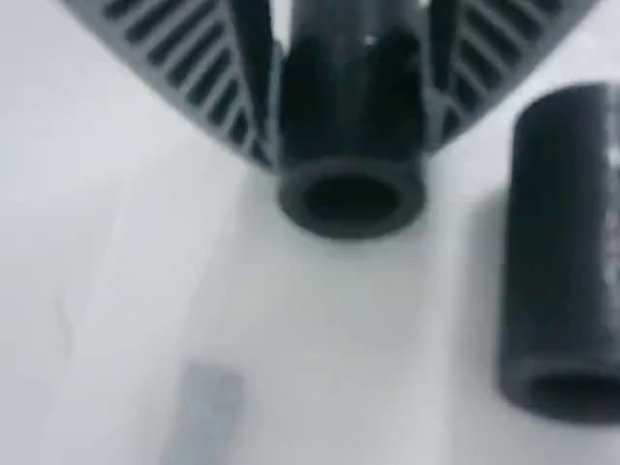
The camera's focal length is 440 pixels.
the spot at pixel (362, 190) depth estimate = 131 mm
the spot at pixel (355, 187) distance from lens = 132 mm
